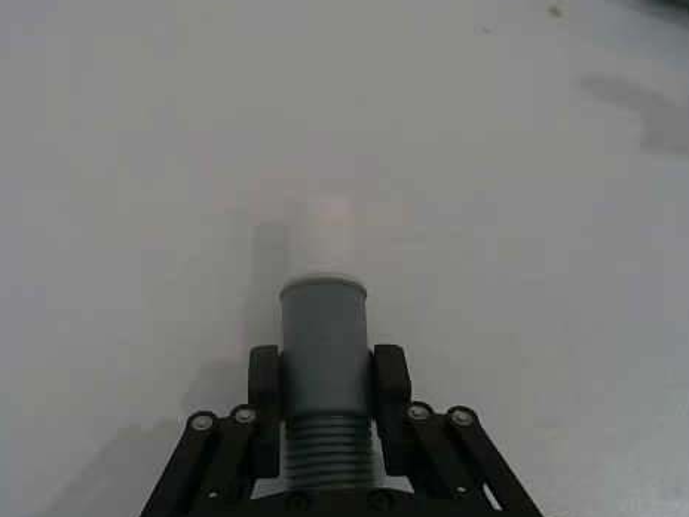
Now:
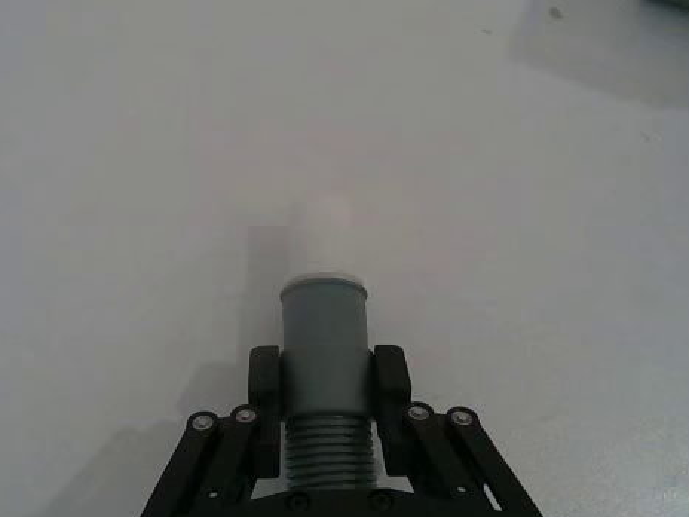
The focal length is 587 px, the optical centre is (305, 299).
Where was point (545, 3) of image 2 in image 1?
[547, 1]
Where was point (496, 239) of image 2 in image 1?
[499, 243]
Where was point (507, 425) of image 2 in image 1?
[508, 431]
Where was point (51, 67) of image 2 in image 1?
[52, 67]
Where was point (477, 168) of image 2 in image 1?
[480, 171]
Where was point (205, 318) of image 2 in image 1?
[205, 321]
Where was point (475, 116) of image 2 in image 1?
[479, 118]
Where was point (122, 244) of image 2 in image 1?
[122, 245]
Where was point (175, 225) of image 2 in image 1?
[176, 226]
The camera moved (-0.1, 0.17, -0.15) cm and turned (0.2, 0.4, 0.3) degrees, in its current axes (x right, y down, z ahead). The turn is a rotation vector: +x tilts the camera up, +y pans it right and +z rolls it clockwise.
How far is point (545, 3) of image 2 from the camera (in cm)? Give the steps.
Same point in image 1: (547, 1)
Lens distortion: small
Without the rotation = (547, 1) rotated by (-0.2, -0.4, -0.3) degrees = (540, 3)
Shift in x = 540 - 545 = -5 px, too small to triangulate
Depth by eye: about 24.1 cm
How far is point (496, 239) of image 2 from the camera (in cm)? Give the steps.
Same point in image 1: (499, 243)
Lens distortion: small
Without the rotation = (499, 243) rotated by (-0.2, -0.4, -0.3) degrees = (494, 244)
Shift in y = 244 - 239 = 5 px, too small to triangulate
Depth by eye: about 20.1 cm
